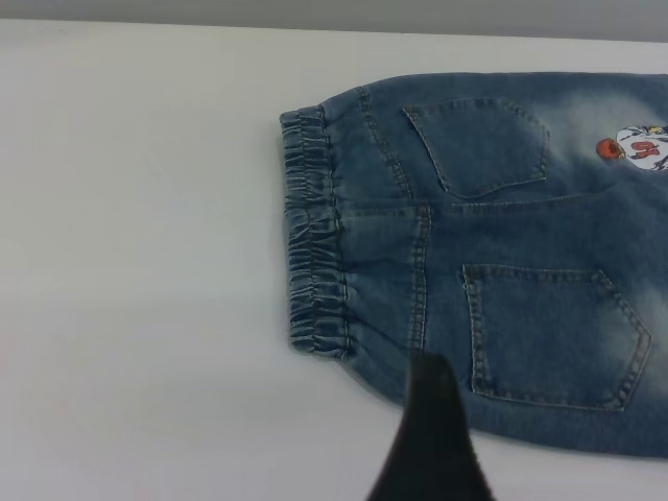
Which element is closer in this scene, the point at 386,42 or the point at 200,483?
the point at 200,483

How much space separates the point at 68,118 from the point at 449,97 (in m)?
0.368

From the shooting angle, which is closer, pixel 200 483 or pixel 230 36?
pixel 200 483

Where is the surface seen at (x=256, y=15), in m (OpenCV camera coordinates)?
(-0.101, -0.291, 0.771)

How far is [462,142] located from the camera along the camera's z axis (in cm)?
59.1

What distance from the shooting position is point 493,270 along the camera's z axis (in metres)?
0.515

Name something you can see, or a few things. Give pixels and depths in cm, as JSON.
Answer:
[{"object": "waistband", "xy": [314, 240], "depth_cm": 53.2}]

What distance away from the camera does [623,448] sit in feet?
1.483

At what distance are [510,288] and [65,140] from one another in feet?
1.394

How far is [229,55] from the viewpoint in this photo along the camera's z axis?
0.694 meters

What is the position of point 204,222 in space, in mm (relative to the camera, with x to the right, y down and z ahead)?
(-120, -31, 562)

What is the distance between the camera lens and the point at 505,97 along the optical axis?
62.8 cm

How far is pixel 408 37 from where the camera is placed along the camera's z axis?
745 mm

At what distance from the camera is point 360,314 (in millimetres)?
491

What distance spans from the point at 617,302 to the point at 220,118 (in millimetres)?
400

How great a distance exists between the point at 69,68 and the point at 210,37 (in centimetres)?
15.1

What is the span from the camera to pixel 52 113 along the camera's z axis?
0.621 metres
